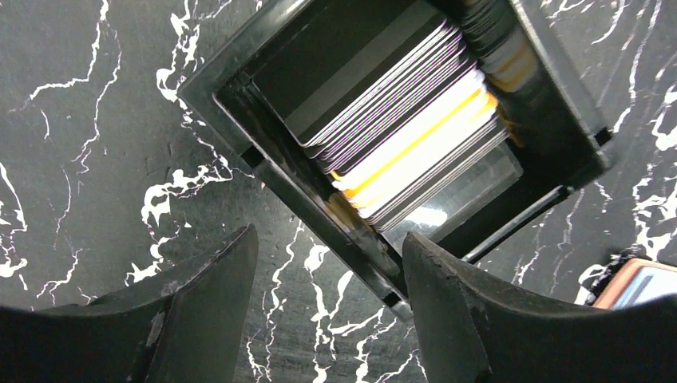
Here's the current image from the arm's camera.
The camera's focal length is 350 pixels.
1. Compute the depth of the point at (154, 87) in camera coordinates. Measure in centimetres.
18.9
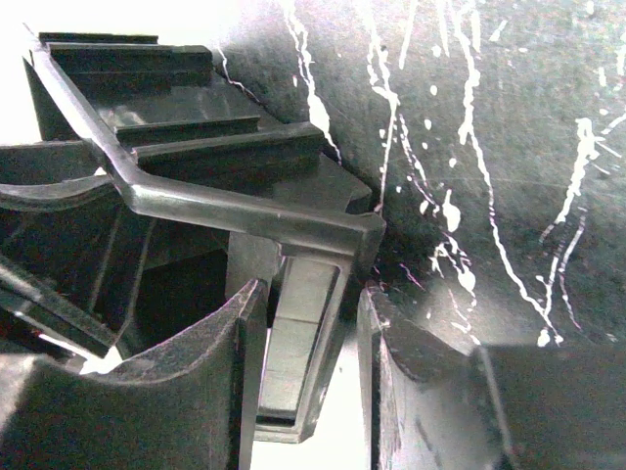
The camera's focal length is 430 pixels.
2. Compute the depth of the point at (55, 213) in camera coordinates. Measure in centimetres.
13.8
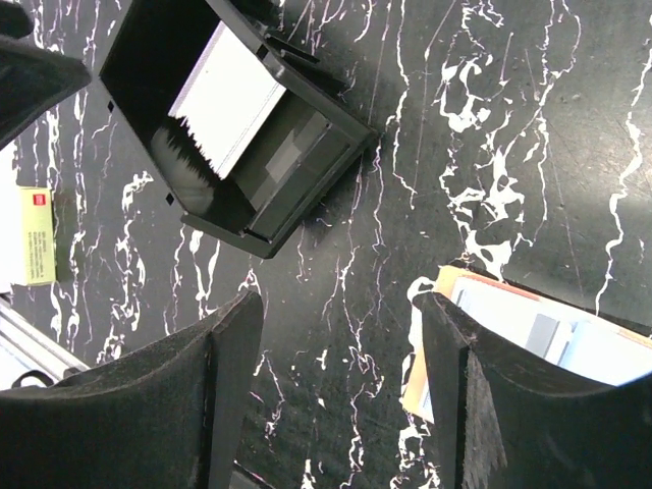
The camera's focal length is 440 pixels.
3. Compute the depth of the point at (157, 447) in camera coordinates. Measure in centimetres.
7.3
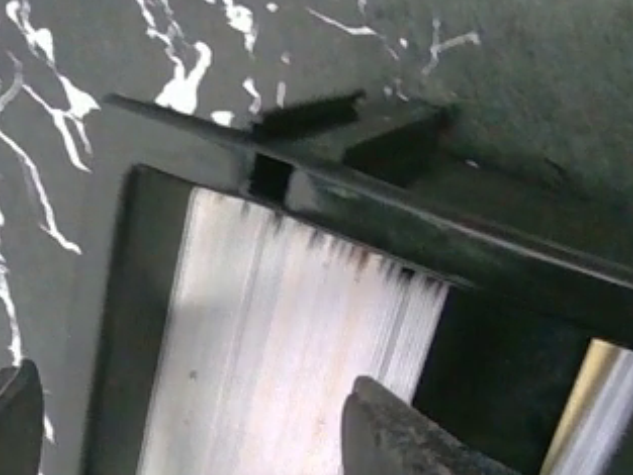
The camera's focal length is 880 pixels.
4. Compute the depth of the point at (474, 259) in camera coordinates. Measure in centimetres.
12.7
